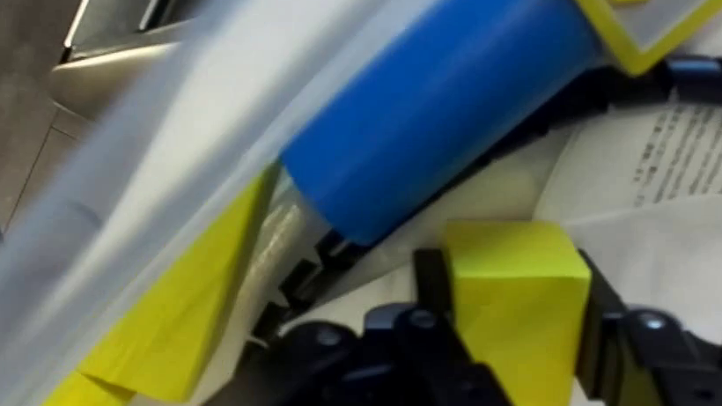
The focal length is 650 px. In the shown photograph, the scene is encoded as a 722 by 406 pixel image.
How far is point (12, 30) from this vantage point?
0.996 meters

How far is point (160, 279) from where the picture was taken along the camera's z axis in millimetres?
137

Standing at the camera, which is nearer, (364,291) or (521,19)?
(521,19)

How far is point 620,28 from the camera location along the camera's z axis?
118 millimetres

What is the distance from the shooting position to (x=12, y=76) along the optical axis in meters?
1.024

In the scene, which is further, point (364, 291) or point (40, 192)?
point (40, 192)

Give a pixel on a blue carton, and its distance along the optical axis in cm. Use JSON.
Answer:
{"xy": [442, 91], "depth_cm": 12.6}

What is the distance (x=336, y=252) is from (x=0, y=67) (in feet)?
3.415

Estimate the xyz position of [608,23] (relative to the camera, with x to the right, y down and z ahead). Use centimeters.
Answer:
(4.5, -3.3, 11.7)

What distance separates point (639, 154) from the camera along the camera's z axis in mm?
160

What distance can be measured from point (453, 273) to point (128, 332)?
0.072 meters

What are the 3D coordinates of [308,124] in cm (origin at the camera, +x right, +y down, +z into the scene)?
(-1.1, -1.6, 13.6)

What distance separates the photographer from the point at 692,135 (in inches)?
6.18

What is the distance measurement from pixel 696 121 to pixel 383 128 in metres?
0.082

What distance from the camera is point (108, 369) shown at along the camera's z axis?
0.142 metres

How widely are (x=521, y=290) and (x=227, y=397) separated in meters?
0.070

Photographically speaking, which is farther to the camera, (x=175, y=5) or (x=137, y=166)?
(x=175, y=5)

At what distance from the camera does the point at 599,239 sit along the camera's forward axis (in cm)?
16.7
